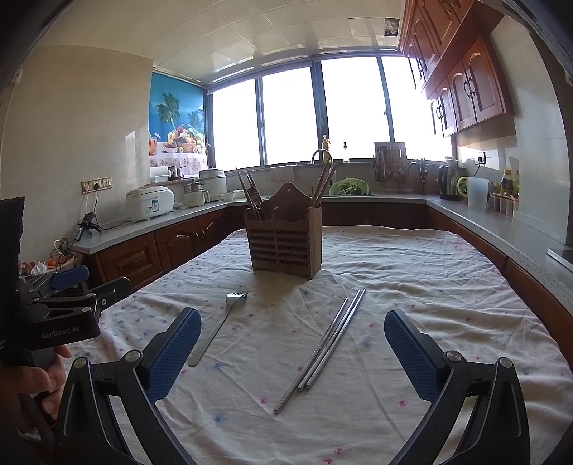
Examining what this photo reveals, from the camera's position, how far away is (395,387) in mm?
169

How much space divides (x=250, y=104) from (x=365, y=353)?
8.428 ft

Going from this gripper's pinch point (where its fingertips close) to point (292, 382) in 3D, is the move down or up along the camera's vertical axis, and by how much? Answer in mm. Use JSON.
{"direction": "down", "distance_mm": 106}

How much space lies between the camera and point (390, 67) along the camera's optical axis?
148.7 cm

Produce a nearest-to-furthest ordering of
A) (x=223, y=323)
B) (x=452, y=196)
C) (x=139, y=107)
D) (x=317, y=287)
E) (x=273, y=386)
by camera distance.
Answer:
(x=273, y=386)
(x=223, y=323)
(x=317, y=287)
(x=452, y=196)
(x=139, y=107)

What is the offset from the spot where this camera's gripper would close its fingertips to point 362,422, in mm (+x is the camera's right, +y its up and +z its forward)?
(61, -118, 9)

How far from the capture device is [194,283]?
0.437m

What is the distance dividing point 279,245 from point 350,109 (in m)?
1.968

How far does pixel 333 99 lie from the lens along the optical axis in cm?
180.4

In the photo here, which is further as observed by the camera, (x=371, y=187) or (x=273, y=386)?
(x=371, y=187)

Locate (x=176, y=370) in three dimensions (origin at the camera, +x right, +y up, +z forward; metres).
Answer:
(-0.051, -0.055, 0.076)

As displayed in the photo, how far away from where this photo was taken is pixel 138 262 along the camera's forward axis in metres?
0.936

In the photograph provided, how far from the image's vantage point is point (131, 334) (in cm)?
26.1

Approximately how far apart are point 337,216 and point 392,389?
1303 millimetres

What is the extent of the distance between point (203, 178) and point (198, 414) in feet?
6.546

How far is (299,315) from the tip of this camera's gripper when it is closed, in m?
0.198

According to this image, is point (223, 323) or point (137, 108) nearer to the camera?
point (223, 323)

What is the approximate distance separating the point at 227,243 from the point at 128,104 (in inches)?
62.46

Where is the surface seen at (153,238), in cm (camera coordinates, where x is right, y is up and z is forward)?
(-74.7, 4.0, 102.7)

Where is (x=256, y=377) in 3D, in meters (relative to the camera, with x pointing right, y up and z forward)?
(-0.037, -0.143, 0.206)

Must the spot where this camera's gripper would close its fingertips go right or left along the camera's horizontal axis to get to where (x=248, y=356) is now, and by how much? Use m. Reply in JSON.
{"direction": "left", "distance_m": 0.052}

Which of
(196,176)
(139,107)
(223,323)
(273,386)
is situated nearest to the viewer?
(273,386)

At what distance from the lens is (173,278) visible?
1.524 feet

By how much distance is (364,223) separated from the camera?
1.366 m

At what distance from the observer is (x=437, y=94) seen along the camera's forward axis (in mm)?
1119

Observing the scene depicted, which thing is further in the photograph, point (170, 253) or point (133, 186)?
point (133, 186)

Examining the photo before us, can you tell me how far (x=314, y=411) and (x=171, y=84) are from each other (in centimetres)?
262.6
